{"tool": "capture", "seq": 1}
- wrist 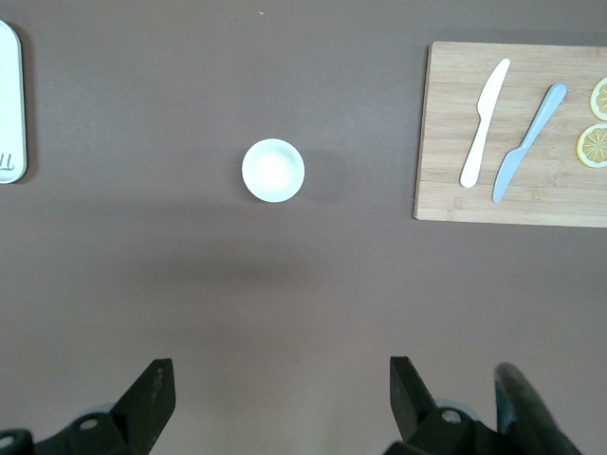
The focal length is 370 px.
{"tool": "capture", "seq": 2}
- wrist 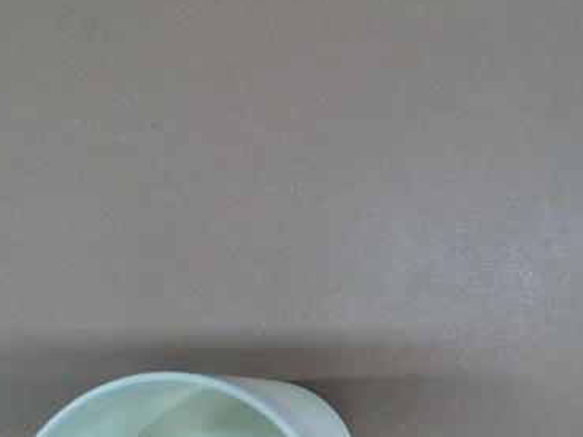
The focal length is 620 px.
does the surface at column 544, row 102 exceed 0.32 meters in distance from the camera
Nope.

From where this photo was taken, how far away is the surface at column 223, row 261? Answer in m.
0.207 meters.

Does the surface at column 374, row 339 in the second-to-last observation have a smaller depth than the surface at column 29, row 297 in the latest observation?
Nope.

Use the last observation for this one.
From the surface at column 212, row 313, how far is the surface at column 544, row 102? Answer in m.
0.132 meters.

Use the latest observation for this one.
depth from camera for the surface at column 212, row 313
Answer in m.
0.204 meters.

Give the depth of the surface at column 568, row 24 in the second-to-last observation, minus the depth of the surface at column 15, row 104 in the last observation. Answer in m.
0.258 meters.

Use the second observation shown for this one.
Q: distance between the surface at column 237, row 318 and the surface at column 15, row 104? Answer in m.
0.105 meters.

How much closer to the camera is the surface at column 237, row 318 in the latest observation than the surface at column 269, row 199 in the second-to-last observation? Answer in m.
0.252 meters.

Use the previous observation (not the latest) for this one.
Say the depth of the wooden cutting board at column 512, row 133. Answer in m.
0.494 meters.

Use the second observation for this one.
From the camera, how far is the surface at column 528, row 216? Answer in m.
0.197 meters.

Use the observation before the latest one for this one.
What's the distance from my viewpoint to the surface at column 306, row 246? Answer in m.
0.543 meters.

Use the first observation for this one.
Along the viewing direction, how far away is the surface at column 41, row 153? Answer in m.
0.525 meters.

